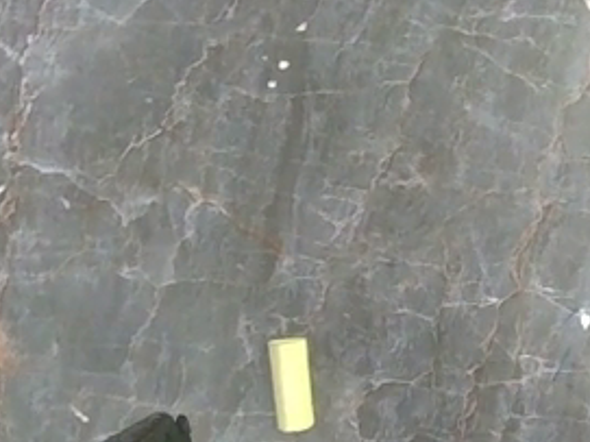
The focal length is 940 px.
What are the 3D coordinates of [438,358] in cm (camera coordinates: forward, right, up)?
(31.7, 4.9, -4.7)

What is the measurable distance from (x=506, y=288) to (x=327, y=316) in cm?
6.1

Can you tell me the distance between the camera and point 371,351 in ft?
1.05

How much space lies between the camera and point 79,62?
0.33 meters

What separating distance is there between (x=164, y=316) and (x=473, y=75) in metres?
0.13

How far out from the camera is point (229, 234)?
1.066 feet

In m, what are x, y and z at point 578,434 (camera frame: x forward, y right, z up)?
(0.311, 0.098, -0.074)

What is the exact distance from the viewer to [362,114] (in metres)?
0.32

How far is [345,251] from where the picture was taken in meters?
0.32

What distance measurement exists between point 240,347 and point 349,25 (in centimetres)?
11.3

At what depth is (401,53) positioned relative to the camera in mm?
316

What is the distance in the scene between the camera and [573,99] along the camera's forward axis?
30.9 cm

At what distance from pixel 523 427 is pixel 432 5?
0.15 meters

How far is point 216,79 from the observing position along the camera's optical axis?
1.064 ft

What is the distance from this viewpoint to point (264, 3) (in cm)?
32.2

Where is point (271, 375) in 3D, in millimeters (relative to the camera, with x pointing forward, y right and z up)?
(324, -7, -53)
